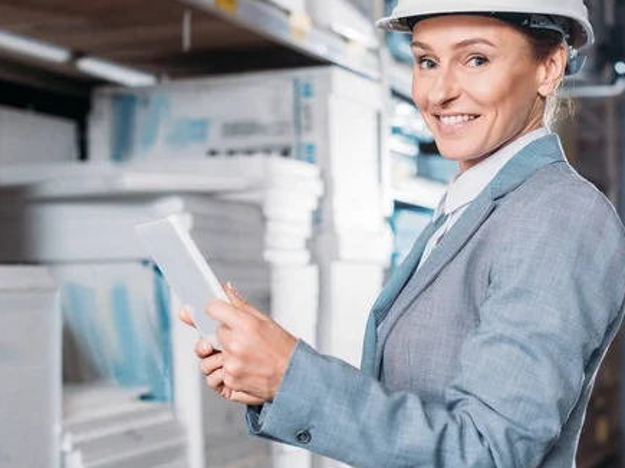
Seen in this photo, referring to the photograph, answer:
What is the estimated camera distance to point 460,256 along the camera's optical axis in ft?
4.12

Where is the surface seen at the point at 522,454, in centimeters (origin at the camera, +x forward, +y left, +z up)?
(111, -22, -24)

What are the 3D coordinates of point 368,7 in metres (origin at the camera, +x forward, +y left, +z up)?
(2.83, -0.15, 0.62)

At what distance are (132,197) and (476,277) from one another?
108 centimetres

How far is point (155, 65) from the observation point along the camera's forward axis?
2935 millimetres

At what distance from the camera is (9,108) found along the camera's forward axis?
2.56 meters

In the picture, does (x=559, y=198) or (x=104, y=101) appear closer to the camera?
(x=559, y=198)

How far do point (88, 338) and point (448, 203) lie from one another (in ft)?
3.51

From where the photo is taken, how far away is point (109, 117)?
2.82 meters

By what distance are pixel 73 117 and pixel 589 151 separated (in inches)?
138

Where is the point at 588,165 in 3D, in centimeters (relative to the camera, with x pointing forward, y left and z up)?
(546, -146, 36)

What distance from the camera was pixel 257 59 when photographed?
2.86 metres

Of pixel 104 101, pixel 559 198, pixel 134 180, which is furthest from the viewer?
pixel 104 101

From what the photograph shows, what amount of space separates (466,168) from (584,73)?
1.90m

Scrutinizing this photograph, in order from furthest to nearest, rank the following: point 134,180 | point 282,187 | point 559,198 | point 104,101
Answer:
1. point 104,101
2. point 282,187
3. point 134,180
4. point 559,198

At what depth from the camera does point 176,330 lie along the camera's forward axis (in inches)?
83.9

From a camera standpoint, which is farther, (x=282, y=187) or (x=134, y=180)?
(x=282, y=187)

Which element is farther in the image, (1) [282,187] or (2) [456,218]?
(1) [282,187]

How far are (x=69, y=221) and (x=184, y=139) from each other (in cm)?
58

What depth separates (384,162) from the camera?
9.70ft

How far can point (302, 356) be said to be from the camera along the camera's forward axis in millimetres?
1125

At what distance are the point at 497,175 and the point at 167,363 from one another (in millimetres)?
1054

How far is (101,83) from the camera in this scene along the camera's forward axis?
3.05m
